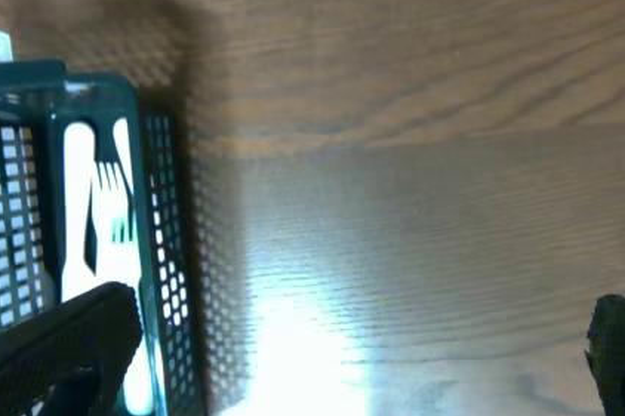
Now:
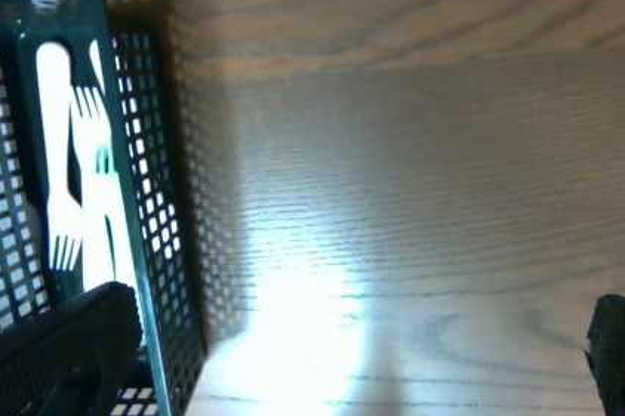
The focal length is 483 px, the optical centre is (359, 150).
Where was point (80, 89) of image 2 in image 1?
[102, 164]
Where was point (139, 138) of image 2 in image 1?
[156, 210]
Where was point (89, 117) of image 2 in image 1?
[108, 190]
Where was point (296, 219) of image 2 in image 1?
[298, 286]
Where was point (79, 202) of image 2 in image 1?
[93, 269]
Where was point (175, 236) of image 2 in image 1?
[183, 303]
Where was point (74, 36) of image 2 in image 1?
[100, 117]
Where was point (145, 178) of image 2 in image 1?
[160, 247]
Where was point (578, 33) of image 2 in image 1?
[552, 114]
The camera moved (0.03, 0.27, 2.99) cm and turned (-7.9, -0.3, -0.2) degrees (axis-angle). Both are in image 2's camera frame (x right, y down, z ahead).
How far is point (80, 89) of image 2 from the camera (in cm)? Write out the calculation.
Match in image 1: (102, 164)
Lens distortion: small
Without the rotation = (102, 164) rotated by (7.9, 0.3, 0.2) degrees = (104, 96)
Disparity in x = 104 − 80 = 24 px
Pixels from centre = 104 − 359 = -255 px
Depth = (focal length × move right − pixels from centre × move ahead) / disparity = (483 × 0.03 − (-255) × 2.99) / 24 = (14.49 − (-762.45)) / 24 = 776.94 / 24 = 32.4 cm
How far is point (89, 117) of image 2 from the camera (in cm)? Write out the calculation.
Match in image 1: (108, 190)
Lens distortion: small
Without the rotation = (108, 190) rotated by (7.9, 0.3, 0.2) degrees = (112, 122)
Disparity in x = 112 − 89 = 23 px
Pixels from centre = 112 − 359 = -247 px
Depth = (focal length × move right − pixels from centre × move ahead) / disparity = (483 × 0.03 − (-247) × 2.99) / 23 = (14.49 − (-738.53)) / 23 = 753.02 / 23 = 32.7 cm
